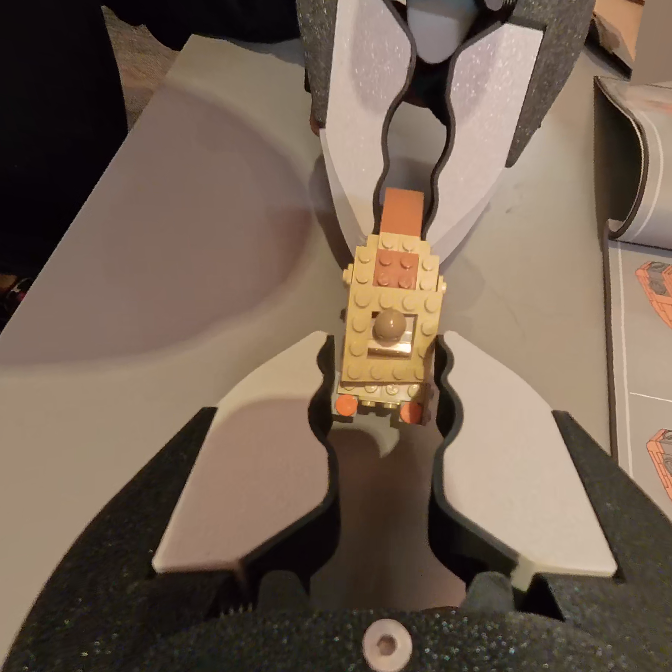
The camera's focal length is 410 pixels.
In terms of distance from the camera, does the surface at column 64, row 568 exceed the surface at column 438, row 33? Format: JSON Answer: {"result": false}
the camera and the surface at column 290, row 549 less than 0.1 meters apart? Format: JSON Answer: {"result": true}
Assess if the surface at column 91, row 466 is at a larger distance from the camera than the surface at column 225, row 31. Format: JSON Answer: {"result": false}
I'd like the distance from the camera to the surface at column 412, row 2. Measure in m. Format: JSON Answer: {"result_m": 0.152}
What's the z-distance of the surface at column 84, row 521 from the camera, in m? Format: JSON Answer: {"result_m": 0.163}
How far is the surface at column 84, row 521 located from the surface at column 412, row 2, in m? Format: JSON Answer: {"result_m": 0.226}
